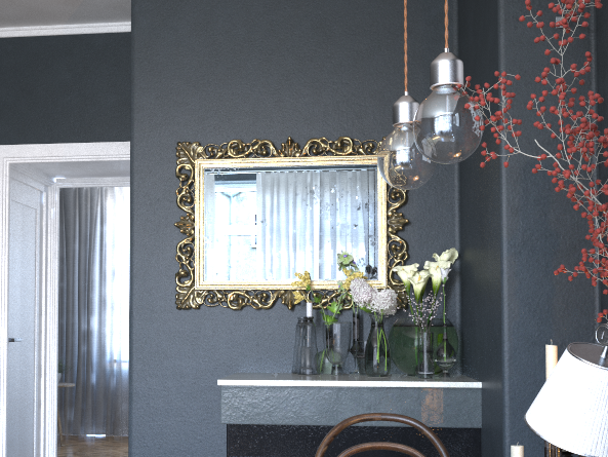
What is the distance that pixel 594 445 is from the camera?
3.12 ft

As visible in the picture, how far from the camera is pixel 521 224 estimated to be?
9.84 feet

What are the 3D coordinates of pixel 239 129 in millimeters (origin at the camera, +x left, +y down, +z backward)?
(299, -451, -4207)

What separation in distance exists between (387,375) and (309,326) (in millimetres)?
397

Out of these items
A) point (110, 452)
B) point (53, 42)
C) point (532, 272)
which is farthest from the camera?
point (110, 452)

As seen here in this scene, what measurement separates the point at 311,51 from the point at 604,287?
1.88 metres

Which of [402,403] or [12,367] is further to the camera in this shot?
[12,367]

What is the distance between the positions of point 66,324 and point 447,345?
701 cm

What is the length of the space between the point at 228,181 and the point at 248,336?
0.71 meters

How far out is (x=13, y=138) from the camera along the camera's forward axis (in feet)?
17.9

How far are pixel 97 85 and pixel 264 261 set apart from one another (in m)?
1.98

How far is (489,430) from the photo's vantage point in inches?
127

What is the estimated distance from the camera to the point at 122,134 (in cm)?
541

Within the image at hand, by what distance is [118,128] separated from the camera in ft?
17.8

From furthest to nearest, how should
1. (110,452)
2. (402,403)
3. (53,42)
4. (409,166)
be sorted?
(110,452), (53,42), (402,403), (409,166)

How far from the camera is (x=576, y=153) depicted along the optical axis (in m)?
3.02

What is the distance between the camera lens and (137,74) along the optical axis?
4265mm

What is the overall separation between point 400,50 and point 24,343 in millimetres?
3187

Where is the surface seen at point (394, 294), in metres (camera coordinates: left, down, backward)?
(-0.39, 0.28, -3.94)

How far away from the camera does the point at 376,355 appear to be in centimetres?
374

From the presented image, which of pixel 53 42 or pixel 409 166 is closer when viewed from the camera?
pixel 409 166

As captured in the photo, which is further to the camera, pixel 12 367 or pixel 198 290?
pixel 12 367

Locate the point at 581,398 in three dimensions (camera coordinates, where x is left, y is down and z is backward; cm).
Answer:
(-29, 18, -96)
